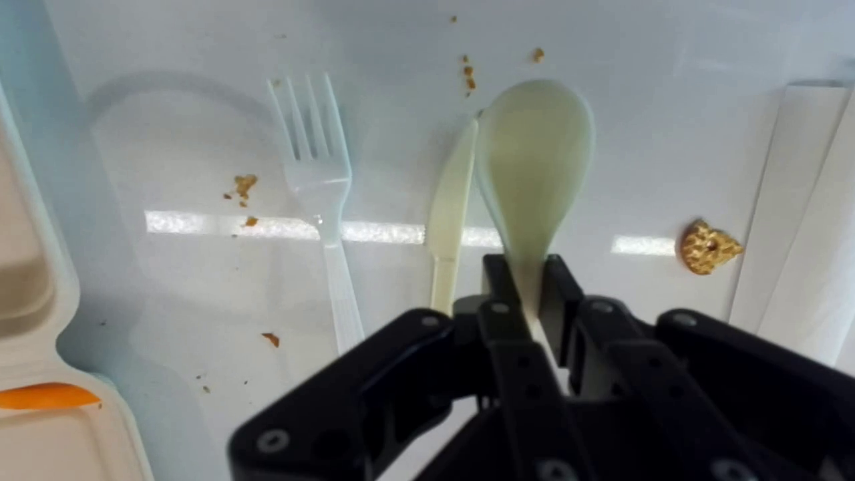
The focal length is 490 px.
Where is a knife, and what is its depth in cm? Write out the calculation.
Position in the image: (451, 206)
Edges: (430, 208), (466, 214)
Apparent span = √((466 - 430)² + (214 - 208)²) = 36 px
Real span ≈ 1.7 cm
Distance = focal length · real span / apparent span = 490 · 1.7 / 36 = 23.1 cm
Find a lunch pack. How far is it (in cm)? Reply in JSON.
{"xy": [47, 448], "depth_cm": 22.2}
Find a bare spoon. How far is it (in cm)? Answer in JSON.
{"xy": [537, 147], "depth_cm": 15.8}
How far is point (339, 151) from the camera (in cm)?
20.0
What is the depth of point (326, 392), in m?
0.095
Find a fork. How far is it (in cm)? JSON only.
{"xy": [322, 178], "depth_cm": 20.3}
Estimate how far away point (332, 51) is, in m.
0.192
